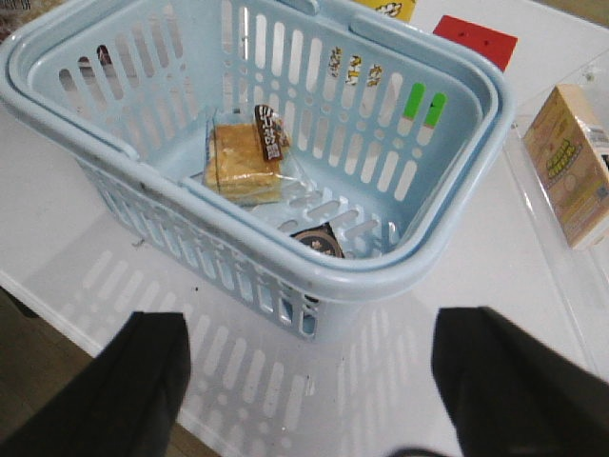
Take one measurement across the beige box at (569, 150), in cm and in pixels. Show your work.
Real span ~ 15.4 cm
Edges: (548, 99), (605, 233)
Span in pixels = sqrt((605 - 548)**2 + (233 - 99)**2) = 146 px
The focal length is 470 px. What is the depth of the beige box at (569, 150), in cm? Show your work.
Depth = focal length * real span / span in pixels = 470 * 15.4 / 146 = 49.6 cm
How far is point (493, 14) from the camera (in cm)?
71.6
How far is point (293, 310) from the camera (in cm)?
34.5
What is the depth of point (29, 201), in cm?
46.6
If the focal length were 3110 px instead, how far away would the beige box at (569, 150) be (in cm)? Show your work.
Depth = focal length * real span / span in pixels = 3110 * 15.4 / 146 = 328.0 cm
